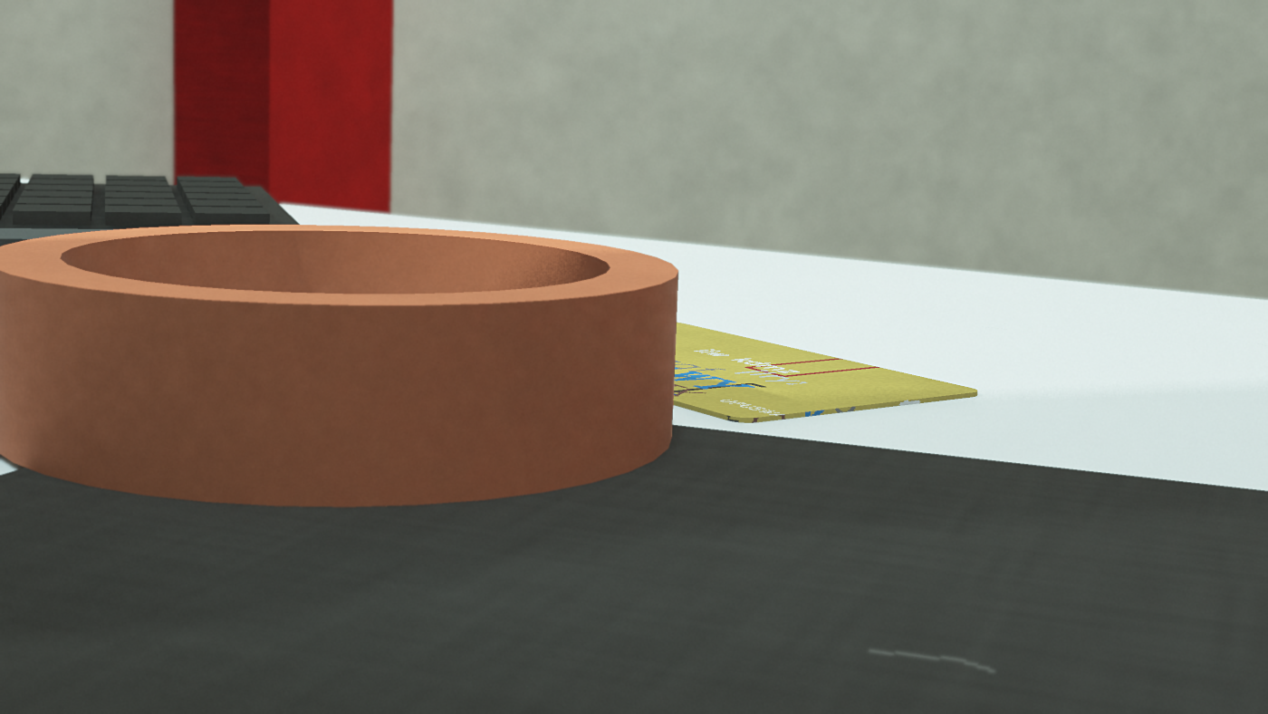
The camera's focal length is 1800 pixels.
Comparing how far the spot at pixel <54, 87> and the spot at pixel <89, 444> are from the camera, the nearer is the spot at pixel <89, 444>.
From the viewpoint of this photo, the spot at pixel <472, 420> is 21.6 centimeters away.
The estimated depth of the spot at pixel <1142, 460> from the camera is 25.8 centimeters.
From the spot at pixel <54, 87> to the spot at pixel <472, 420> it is 217.0 centimeters.
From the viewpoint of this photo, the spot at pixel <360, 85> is 222.4 centimeters away.
